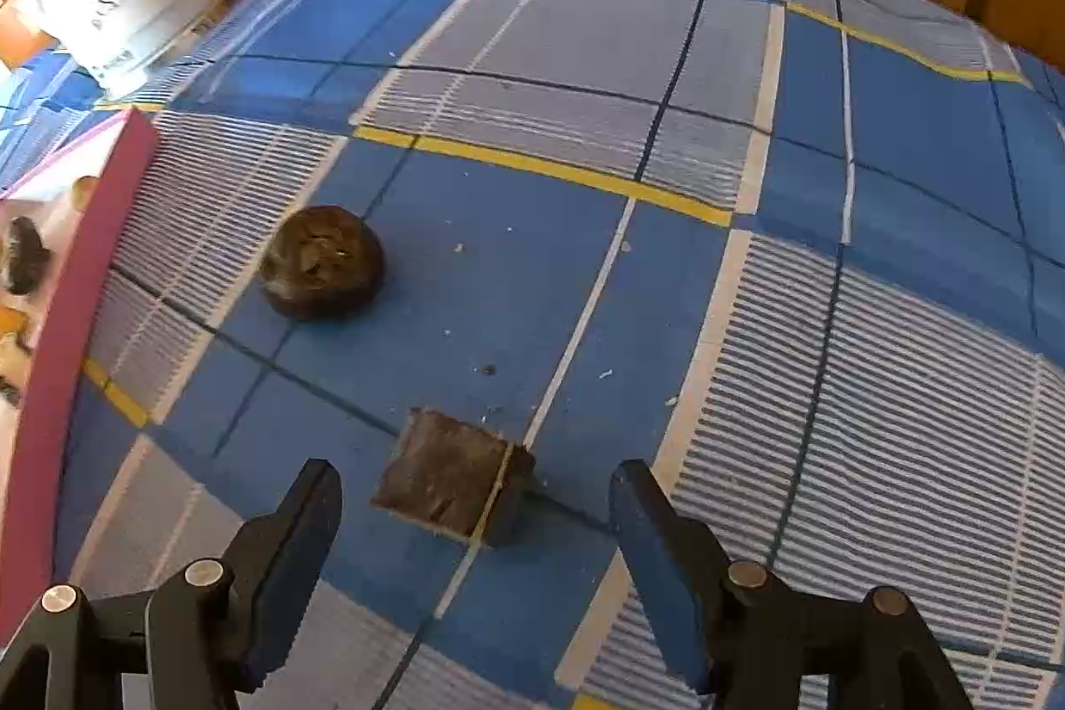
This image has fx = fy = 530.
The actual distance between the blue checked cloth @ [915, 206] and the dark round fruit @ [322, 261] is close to 22 centimetres.
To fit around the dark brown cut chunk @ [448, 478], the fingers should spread 3 centimetres.
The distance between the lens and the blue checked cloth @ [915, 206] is 14 centimetres.
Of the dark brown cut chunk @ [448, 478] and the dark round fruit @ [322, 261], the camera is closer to the dark brown cut chunk.
